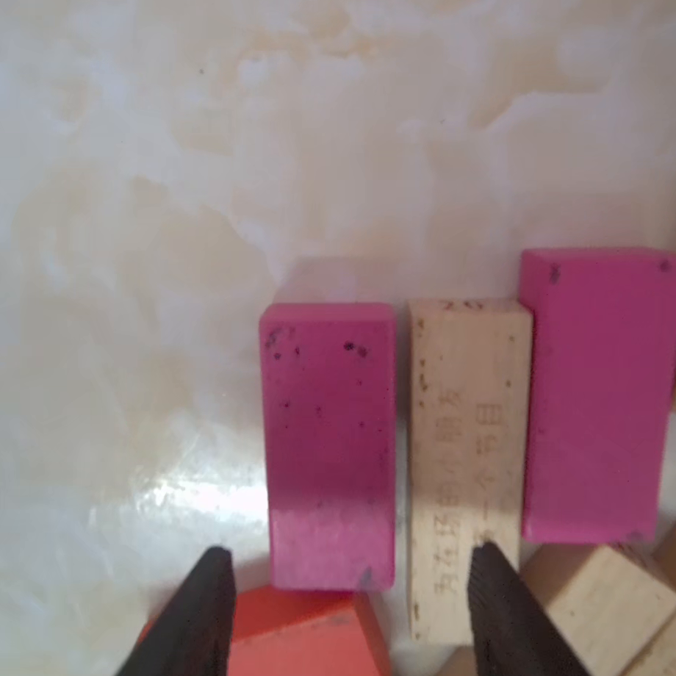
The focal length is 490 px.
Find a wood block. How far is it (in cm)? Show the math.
Location: (467, 430)
Edge pixels: (468, 644), (471, 301)
Apparent size = √((471 − 468)² + (644 − 301)²) = 343 px
True size ≈ 7.8 cm
Distance from the camera = focal length × true size / apparent size = 490 × 7.8 / 343 = 11.1 cm
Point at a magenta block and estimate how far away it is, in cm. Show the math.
Location: (327, 430)
Edge pixels: (265, 447), (394, 447)
Apparent size = 394 − 265 = 129 px
True size ≈ 2.8 cm
Distance from the camera = focal length × true size / apparent size = 490 × 2.8 / 129 = 10.6 cm
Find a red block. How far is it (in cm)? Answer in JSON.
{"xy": [300, 660], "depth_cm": 12.2}
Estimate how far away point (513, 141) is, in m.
0.110
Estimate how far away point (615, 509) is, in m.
0.111
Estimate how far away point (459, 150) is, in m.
0.111
